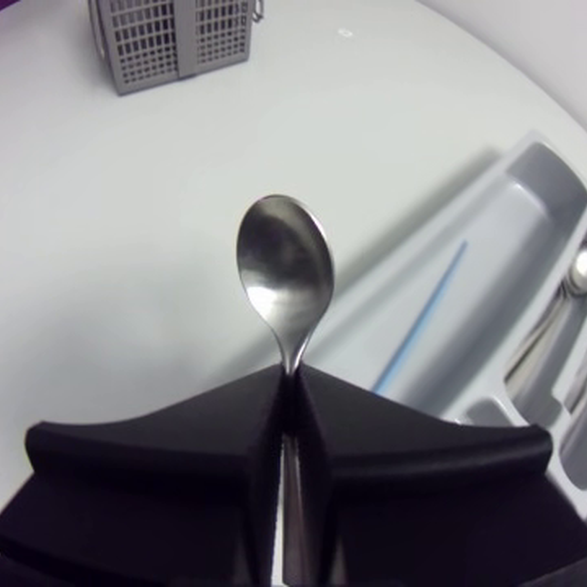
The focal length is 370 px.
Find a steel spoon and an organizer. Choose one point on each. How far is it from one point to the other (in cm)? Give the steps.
Steel spoon: at (281, 282), depth ≈ 10.3 cm
Organizer: at (530, 196), depth ≈ 31.1 cm
Offset in the image plane ≈ 25.2 cm
Depth offset = 31.1 - 10.3 = 20.8 cm
Total distance = √(offset in the image plane² + depth offset²) = √(25.2² + 20.8²) = 32.7 cm
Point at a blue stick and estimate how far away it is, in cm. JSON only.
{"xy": [426, 313], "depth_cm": 24.1}
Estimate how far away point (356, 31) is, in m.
0.412
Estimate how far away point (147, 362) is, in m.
0.207
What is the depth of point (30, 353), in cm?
19.5
